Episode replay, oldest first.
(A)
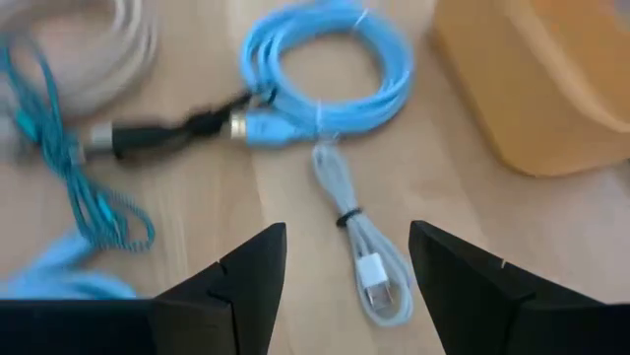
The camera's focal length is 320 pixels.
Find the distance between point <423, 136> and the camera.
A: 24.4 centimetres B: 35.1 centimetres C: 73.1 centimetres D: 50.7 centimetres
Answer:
A
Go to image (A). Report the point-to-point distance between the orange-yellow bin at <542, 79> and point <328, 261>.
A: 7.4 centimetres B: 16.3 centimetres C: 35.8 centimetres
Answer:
B
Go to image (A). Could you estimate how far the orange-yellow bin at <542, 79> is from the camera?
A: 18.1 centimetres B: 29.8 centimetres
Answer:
A
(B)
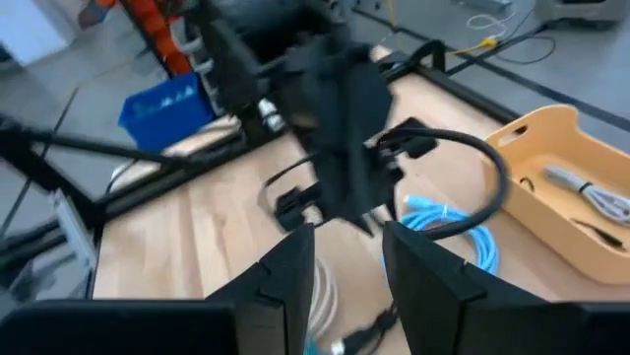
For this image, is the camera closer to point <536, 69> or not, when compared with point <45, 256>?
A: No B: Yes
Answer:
A
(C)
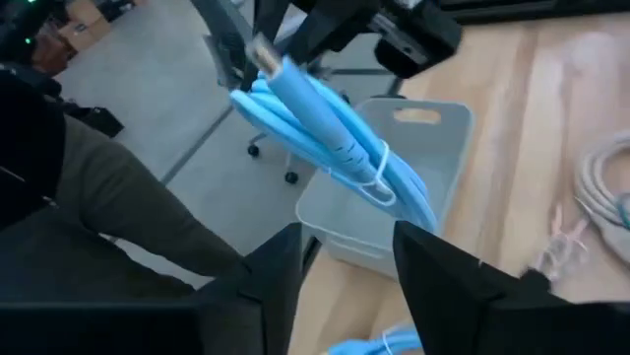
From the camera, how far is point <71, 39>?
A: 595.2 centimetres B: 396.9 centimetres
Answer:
B
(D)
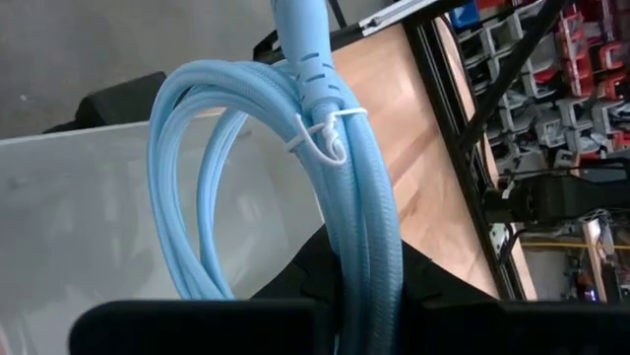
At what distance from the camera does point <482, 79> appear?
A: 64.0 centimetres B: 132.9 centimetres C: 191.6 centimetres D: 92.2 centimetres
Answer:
C
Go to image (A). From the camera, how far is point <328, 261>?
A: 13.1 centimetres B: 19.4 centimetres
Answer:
B
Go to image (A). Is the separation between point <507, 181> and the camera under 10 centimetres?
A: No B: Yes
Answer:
A
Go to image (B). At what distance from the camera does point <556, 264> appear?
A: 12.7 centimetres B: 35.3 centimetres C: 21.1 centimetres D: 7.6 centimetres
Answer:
B
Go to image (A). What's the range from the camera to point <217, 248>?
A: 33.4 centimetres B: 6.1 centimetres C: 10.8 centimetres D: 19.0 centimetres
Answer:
D
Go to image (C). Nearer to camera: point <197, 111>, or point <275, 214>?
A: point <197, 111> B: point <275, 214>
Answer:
B
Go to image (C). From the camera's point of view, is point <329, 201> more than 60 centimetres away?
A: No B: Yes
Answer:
A
